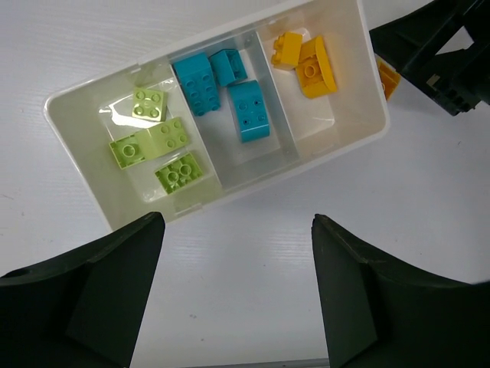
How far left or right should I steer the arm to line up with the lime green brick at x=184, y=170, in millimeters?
64 mm left, roughly.

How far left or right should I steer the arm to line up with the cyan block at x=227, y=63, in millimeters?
14 mm left, roughly.

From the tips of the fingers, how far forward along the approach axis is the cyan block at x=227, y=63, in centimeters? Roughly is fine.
Looks like 21 cm.

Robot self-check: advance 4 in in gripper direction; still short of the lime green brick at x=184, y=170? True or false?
True.

